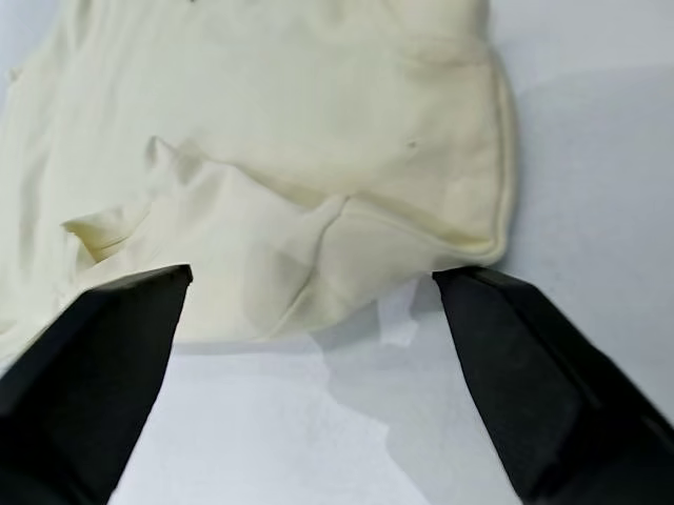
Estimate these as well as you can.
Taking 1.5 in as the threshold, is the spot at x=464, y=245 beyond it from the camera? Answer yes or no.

Yes.

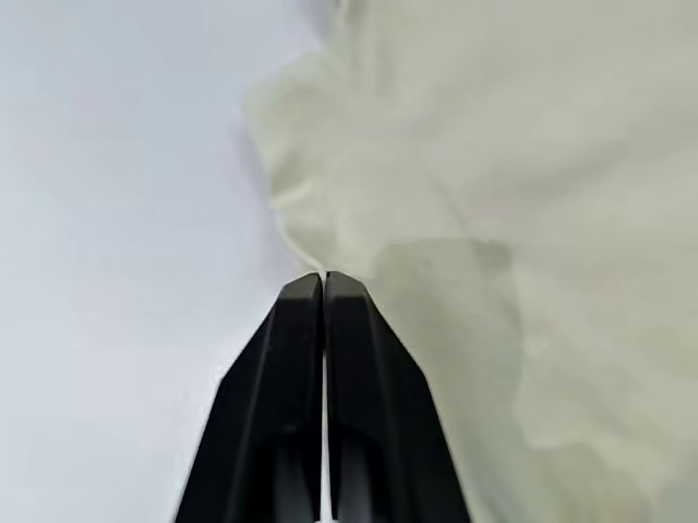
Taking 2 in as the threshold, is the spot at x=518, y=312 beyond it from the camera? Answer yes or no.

Yes.

